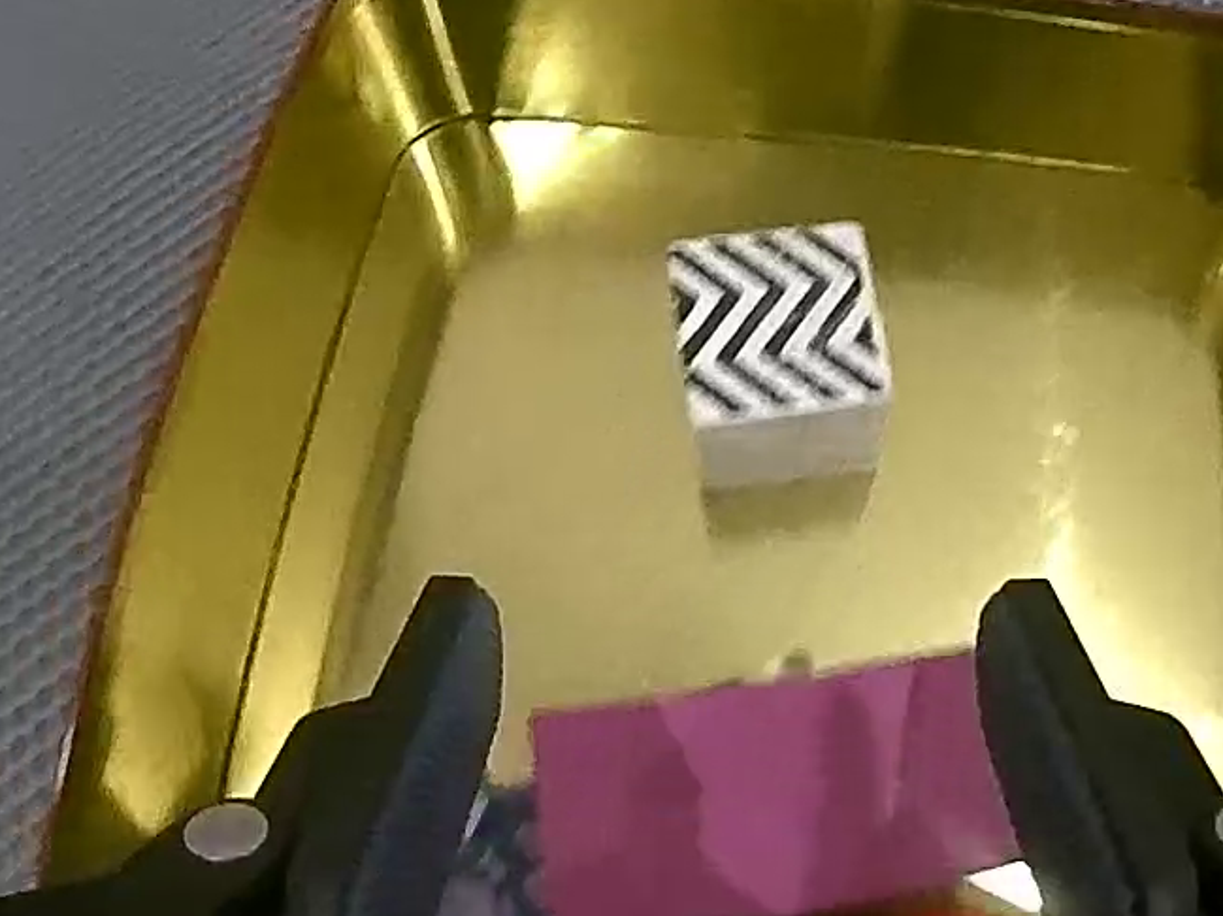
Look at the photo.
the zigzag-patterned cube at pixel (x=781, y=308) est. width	1.2 inches
